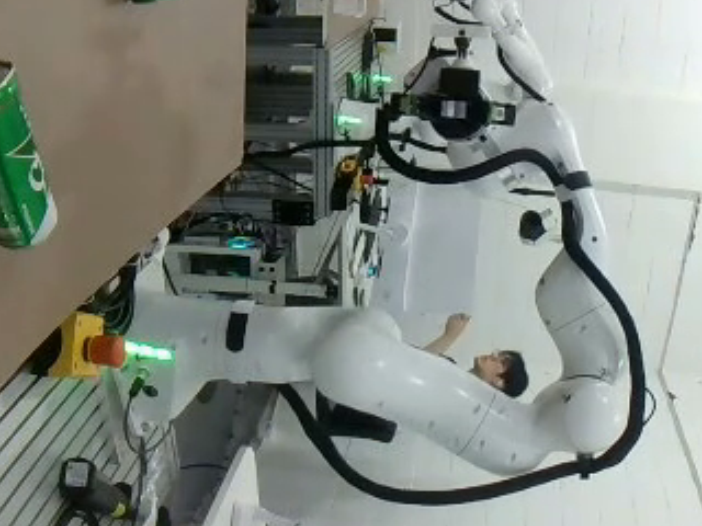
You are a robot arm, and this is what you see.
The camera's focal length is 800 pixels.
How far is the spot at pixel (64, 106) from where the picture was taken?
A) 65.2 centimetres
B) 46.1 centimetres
A
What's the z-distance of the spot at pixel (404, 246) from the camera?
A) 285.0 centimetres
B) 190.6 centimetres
A
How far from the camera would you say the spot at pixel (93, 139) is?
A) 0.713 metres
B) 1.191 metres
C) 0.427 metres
A
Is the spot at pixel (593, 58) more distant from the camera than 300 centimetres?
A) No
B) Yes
B
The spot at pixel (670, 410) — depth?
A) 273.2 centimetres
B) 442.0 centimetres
B
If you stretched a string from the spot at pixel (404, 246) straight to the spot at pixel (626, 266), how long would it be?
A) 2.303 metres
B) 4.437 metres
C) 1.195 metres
A
